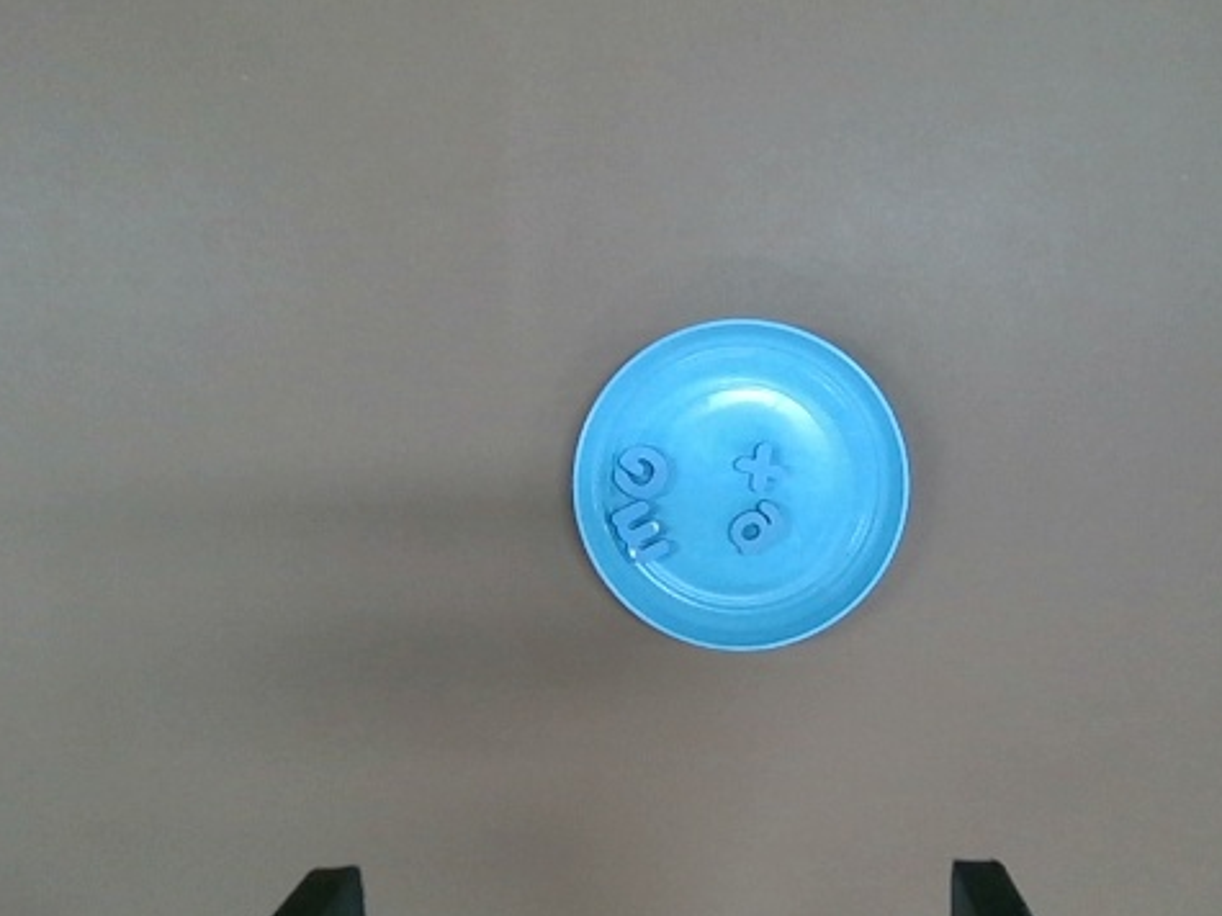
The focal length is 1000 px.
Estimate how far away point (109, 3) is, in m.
0.57
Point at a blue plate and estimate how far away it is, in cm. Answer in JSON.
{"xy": [744, 487], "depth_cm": 60.8}
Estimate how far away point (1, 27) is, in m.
0.57
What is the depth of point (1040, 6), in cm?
55.9
